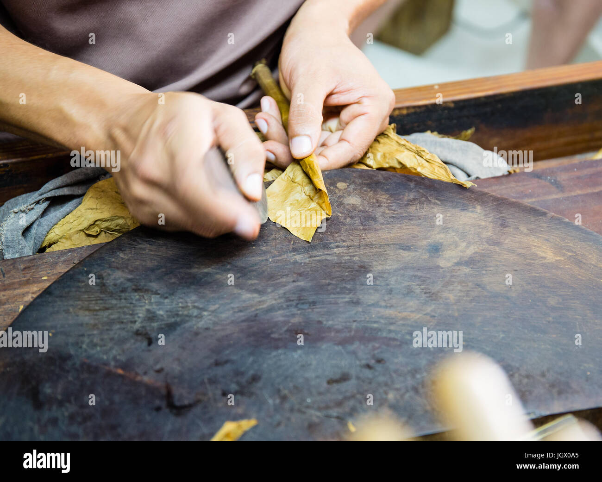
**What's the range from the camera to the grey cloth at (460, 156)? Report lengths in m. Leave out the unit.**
0.656

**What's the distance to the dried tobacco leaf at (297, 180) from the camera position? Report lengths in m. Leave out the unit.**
0.572

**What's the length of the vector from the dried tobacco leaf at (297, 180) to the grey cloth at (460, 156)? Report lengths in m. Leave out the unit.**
0.197

